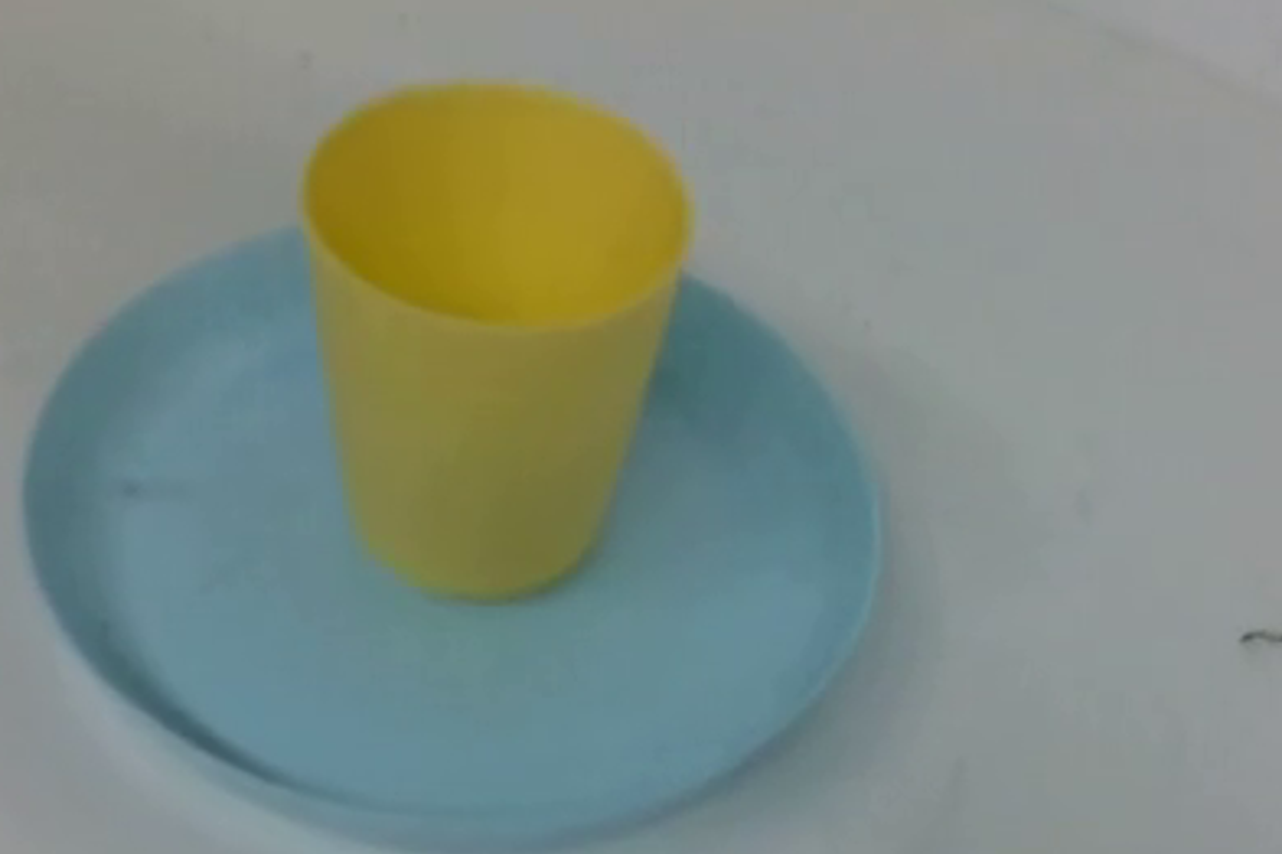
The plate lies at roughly forty-one centimetres from the camera.
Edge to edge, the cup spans seven centimetres.
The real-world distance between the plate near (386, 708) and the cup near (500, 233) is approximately eleven centimetres.
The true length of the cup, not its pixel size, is ten centimetres.
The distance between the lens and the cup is forty-two centimetres.
